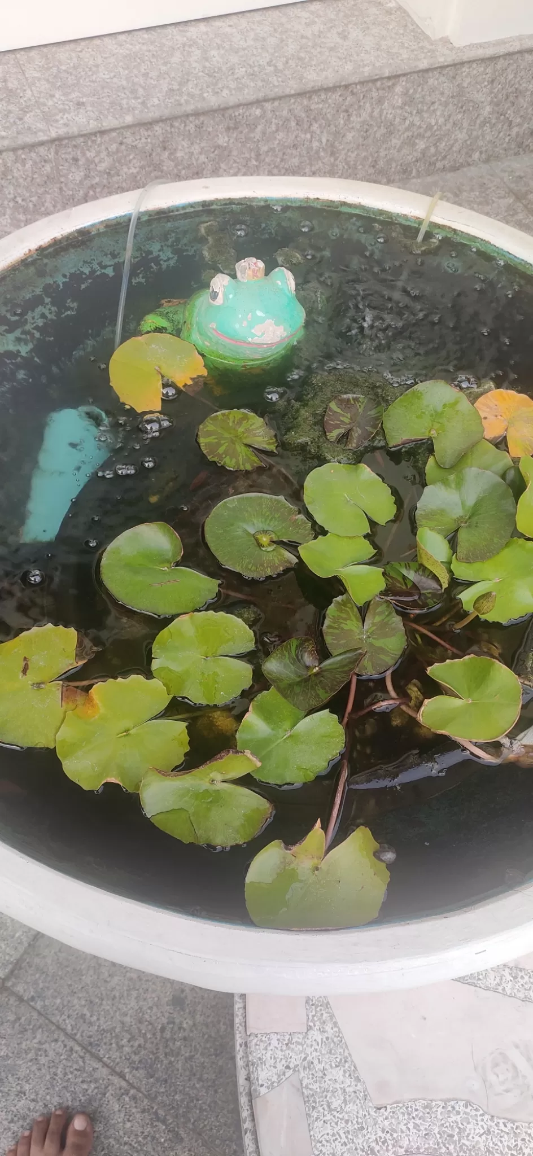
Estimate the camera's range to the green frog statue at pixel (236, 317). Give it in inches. 34.4 in from the camera.
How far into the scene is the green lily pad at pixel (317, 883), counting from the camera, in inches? Roughly 24.6 in.
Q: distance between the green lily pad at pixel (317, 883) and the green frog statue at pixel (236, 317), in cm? Roughly 55.1 cm in a straight line.
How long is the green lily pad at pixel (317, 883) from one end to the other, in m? Approximately 0.105 m.
